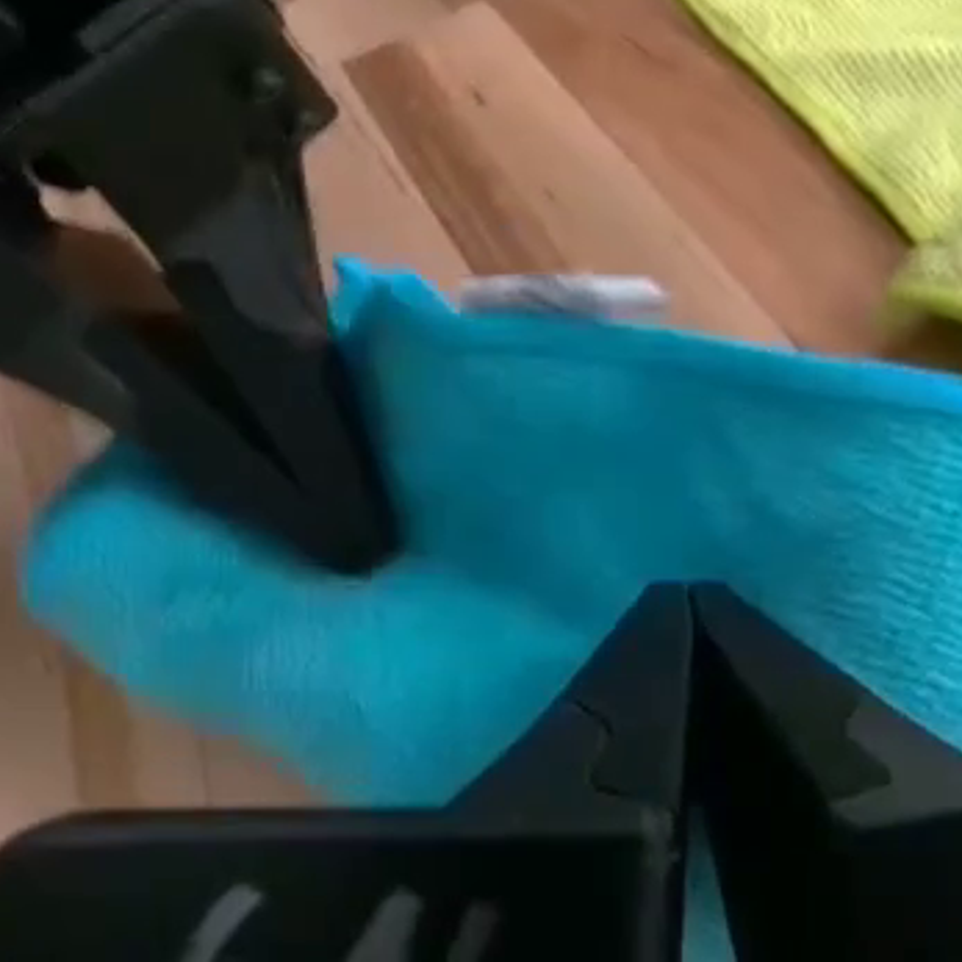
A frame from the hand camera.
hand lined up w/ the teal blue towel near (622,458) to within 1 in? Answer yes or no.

yes

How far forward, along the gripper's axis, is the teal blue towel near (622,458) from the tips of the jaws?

2.3 cm

